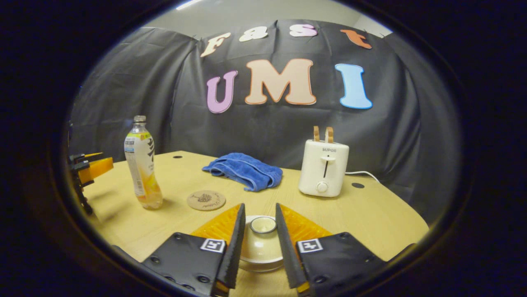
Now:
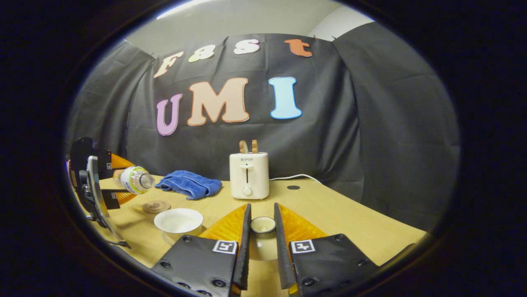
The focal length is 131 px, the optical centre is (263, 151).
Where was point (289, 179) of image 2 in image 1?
[351, 175]
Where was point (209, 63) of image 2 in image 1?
[264, 43]
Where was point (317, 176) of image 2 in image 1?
[378, 175]
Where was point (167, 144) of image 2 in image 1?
[218, 123]
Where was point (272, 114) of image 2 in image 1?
[342, 101]
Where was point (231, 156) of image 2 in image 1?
[308, 143]
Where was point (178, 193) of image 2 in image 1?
[232, 180]
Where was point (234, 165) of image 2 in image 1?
[311, 154]
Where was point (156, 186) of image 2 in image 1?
[204, 169]
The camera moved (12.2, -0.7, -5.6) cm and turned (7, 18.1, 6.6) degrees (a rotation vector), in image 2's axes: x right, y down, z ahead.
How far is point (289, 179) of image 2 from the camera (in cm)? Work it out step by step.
Match in image 1: (351, 175)
Lens distortion: too large to triangulate
Estimated depth ≈ 70.1 cm
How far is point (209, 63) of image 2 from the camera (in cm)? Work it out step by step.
Match in image 1: (264, 43)
Lens distortion: too large to triangulate
Estimated depth ≈ 70.4 cm
